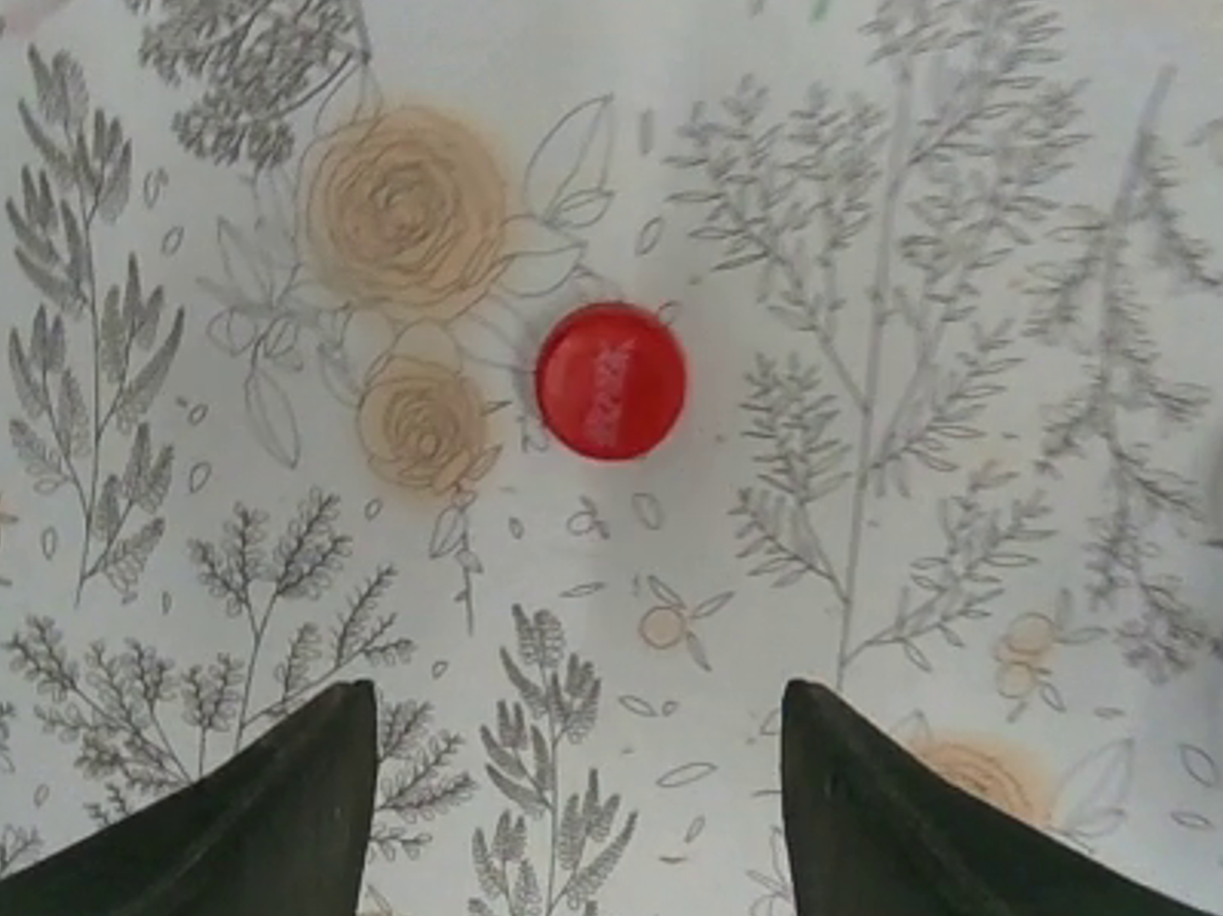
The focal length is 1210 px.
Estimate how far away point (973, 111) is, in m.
0.223
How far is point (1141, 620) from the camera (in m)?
0.250
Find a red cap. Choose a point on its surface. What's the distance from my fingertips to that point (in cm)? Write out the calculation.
Where the fingertips would meet: pixel (575, 710), depth ≈ 14.9 cm
Red cap: pixel (611, 381), depth ≈ 22.9 cm
Forward = object depth - fingertip depth = 22.9 - 14.9 = 8.0 cm
Right of the fingertips ≈ 0.6 cm
Down from the fingertips ≈ -5.2 cm
Distance = √(forward² + right² + down²) = √(8.0² + 0.6² + (-5.2)²) = 9.6 cm
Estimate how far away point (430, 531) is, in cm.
25.1
